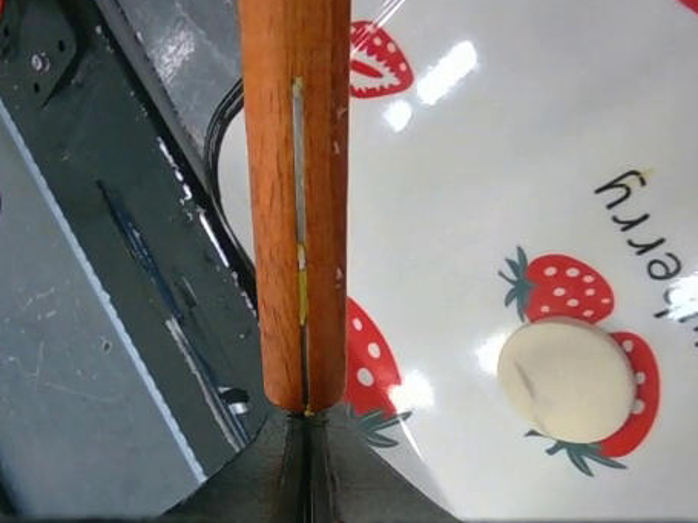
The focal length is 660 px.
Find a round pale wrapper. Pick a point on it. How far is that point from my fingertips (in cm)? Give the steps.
Where the fingertips would meet: at (310, 399), depth: about 14.9 cm
Round pale wrapper: at (565, 373), depth: about 26.2 cm
Ahead = object depth - fingertip depth = 26.2 - 14.9 = 11.3 cm
Right of the fingertips: about 10.0 cm
Down from the fingertips: about 0.3 cm
Straight-line distance = sqrt(ahead^2 + right^2 + down^2) = sqrt(11.3^2 + 10.0^2 + 0.3^2) = 15.1 cm
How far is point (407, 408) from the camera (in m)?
0.32
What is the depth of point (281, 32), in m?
0.08
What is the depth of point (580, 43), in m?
0.22
